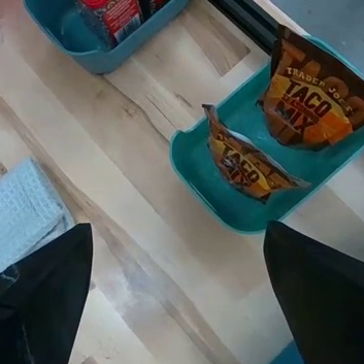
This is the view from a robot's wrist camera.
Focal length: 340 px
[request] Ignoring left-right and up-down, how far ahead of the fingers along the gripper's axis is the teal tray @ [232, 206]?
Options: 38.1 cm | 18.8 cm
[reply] 18.8 cm
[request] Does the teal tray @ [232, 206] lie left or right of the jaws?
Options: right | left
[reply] right
